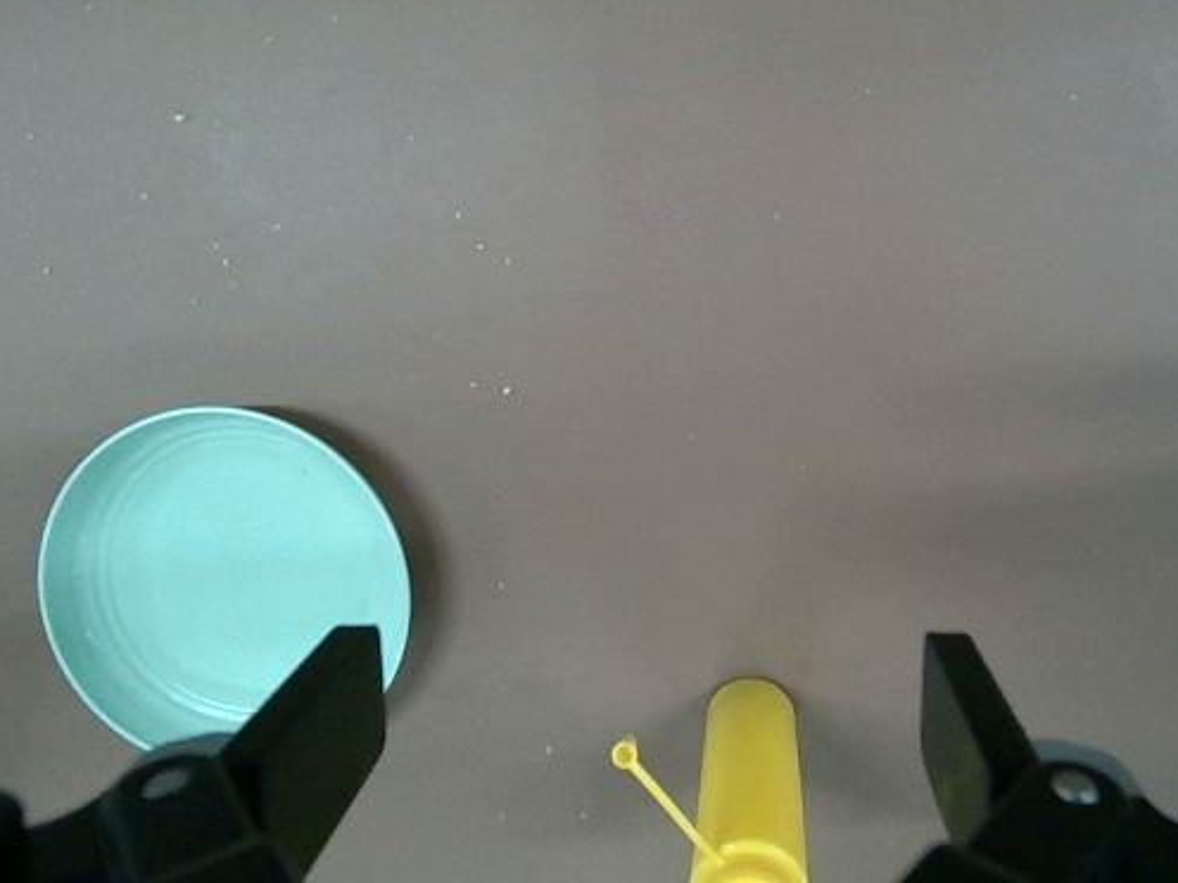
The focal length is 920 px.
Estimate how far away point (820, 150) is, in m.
0.467
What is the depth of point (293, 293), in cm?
48.7
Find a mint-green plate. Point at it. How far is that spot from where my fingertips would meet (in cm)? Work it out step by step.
Where the fingertips would meet: pixel (662, 651), depth ≈ 16.4 cm
Mint-green plate: pixel (212, 537), depth ≈ 49.7 cm
Forward = object depth − fingertip depth = 49.7 − 16.4 = 33.3 cm
Right of the fingertips ≈ -26.7 cm
Down from the fingertips ≈ 6.0 cm
Straight-line distance = √(forward² + right² + down²) = √(33.3² + (-26.7)² + 6.0²) = 43.1 cm
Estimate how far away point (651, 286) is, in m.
0.478
